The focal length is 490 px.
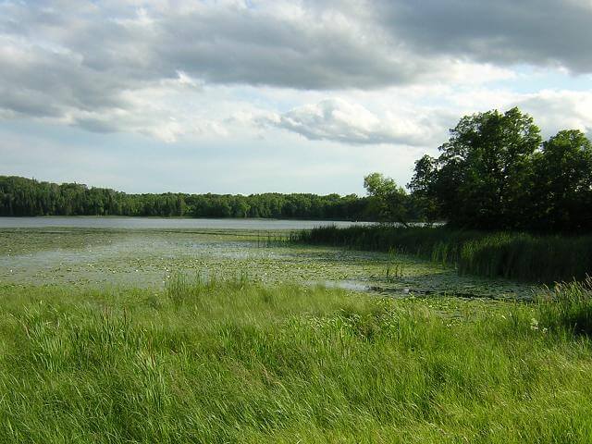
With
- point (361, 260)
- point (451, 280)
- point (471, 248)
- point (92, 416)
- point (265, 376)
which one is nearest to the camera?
point (92, 416)

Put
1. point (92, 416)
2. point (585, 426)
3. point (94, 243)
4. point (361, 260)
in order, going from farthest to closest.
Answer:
point (94, 243), point (361, 260), point (92, 416), point (585, 426)

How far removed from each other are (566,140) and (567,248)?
1432cm

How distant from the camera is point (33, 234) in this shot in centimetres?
3775

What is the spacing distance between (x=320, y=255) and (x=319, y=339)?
60.5ft

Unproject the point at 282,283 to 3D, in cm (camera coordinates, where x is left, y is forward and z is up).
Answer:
(35, 1302, -163)

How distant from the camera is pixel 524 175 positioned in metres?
28.6

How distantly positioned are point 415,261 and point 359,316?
15.1 meters

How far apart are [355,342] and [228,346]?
141cm

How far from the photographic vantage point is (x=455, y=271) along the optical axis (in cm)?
1756

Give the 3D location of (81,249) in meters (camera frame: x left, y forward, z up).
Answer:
(10.82, 24.88, -1.38)

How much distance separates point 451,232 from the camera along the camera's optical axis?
25875 millimetres

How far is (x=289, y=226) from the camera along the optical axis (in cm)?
7369

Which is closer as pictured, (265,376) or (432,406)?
(432,406)

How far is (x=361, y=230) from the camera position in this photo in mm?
31312

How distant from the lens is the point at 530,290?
42.5ft

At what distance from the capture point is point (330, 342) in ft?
17.9

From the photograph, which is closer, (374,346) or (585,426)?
(585,426)

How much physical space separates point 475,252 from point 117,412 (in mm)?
15348

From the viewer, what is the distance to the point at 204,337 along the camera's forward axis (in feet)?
19.2

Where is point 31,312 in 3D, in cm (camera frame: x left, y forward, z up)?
(390, 728, -133)

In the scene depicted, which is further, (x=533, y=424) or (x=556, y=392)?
(x=556, y=392)

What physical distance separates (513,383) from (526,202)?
81.6ft
